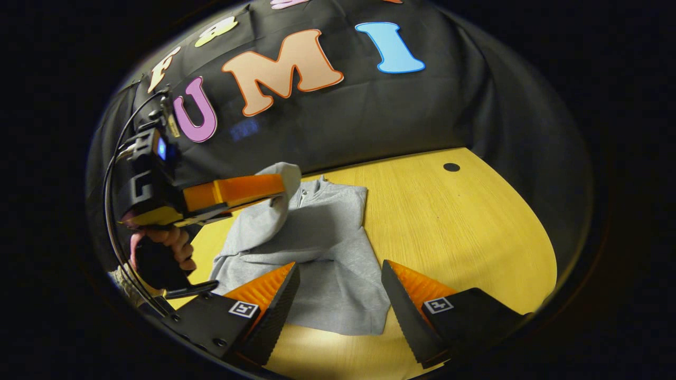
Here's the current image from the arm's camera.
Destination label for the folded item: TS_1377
From this vantage point, how far off is the table located at (465, 232)?
That's 266 millimeters.
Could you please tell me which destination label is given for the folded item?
The destination label given is TS_1377.
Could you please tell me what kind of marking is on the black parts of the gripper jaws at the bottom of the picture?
Each one has a small square black-and-white marker on it.
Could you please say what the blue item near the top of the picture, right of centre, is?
A letter I
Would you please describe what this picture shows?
A fisheye view shows grippers with orange fingers around a grey garment on a wooden-looking table, with colourful letters on a dark cloth behind.
